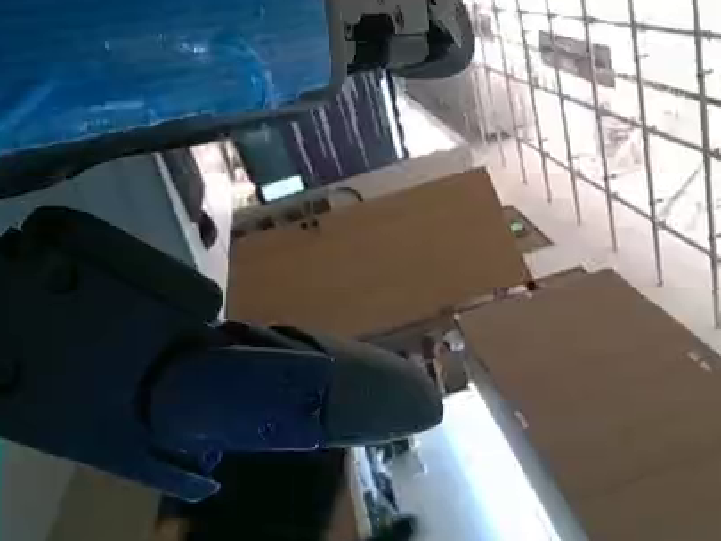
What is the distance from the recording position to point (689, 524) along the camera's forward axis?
7.134 feet

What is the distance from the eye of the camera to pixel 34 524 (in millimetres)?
1960

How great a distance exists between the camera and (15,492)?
74.93 inches

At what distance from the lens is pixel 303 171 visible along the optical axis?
1.436m

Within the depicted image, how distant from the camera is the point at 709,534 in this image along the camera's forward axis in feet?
6.989

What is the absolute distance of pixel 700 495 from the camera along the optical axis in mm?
2249

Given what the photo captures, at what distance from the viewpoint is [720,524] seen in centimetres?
215.1
